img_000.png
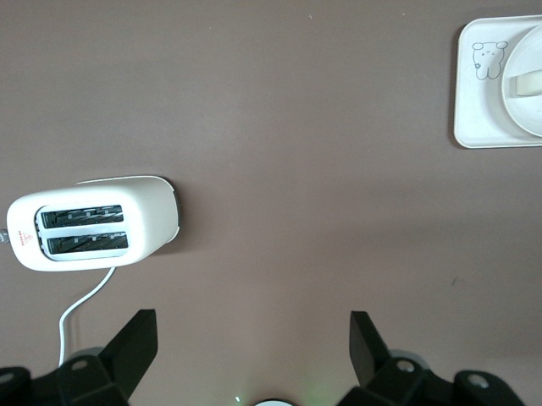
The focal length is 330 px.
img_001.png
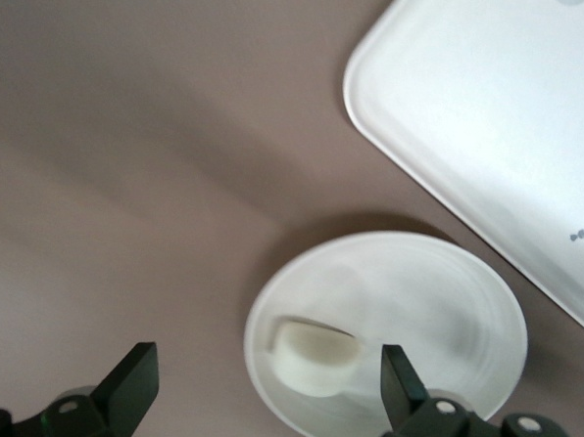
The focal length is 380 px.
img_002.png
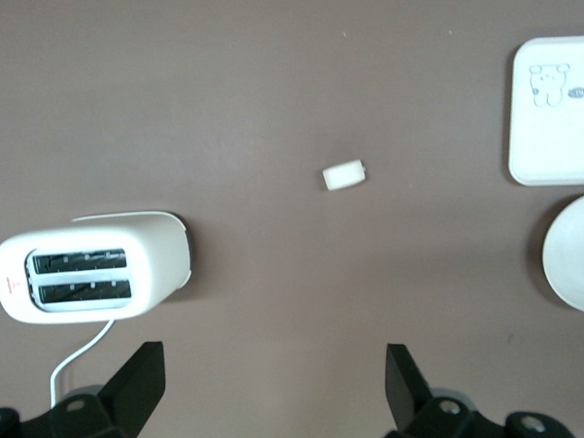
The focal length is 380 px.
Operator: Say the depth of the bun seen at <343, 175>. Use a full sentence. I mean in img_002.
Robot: The bun seen at <343, 175> has a depth from the camera of 57.8 centimetres.
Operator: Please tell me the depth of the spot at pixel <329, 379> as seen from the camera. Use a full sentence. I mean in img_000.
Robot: Along the camera's viewing axis, the spot at pixel <329, 379> is 69.6 centimetres out.
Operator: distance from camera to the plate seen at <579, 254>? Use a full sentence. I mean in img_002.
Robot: The distance from the camera to the plate seen at <579, 254> is 60.4 centimetres.
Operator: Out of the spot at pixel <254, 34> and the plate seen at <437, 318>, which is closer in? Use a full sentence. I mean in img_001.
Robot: Of the spot at pixel <254, 34> and the plate seen at <437, 318>, the one in front from the camera's view is the spot at pixel <254, 34>.
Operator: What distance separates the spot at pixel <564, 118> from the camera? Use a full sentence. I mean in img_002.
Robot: The distance from the camera to the spot at pixel <564, 118> is 58.0 centimetres.
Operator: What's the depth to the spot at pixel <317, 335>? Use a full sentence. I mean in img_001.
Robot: The spot at pixel <317, 335> appears at a camera distance of 29.8 centimetres.
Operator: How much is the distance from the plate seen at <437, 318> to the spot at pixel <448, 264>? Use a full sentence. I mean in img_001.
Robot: The segment joining the plate seen at <437, 318> and the spot at pixel <448, 264> has a length of 4.9 centimetres.
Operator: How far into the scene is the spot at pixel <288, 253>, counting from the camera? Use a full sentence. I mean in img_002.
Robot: From the lens, the spot at pixel <288, 253> is about 63.8 centimetres away.
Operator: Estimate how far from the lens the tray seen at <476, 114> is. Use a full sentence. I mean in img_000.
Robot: The range from the camera to the tray seen at <476, 114> is 59.4 centimetres.
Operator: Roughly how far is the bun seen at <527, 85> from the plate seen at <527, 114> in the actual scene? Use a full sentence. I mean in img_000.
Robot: The direct distance between the bun seen at <527, 85> and the plate seen at <527, 114> works out to 5.2 centimetres.
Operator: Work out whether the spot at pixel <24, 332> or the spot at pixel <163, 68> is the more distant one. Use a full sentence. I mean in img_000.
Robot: Looking at the spot at pixel <24, 332> and the spot at pixel <163, 68>, the one further back is the spot at pixel <24, 332>.
